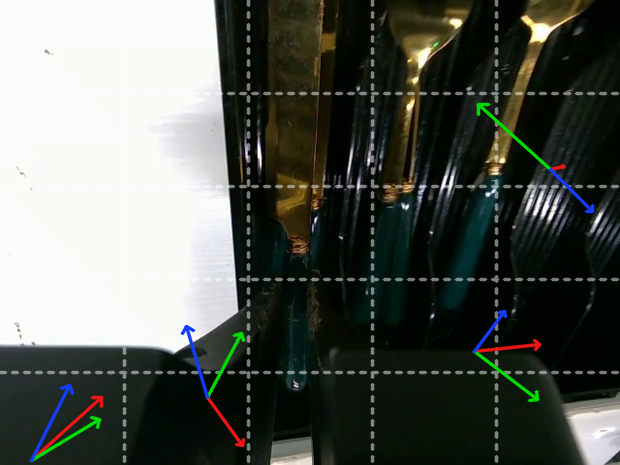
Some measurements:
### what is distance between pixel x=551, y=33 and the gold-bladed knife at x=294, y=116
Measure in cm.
around 10.4 centimetres

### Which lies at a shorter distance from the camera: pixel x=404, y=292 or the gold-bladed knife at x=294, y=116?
the gold-bladed knife at x=294, y=116

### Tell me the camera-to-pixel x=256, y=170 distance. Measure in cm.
around 15.2 centimetres

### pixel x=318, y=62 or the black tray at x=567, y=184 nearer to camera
pixel x=318, y=62

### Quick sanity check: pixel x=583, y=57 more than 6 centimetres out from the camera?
yes

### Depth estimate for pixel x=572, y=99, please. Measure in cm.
around 15.7 centimetres

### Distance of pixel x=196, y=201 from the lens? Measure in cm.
around 16.5 centimetres

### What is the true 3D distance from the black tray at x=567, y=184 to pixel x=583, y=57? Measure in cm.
around 5.9 centimetres

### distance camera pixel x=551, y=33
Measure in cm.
around 14.1 centimetres

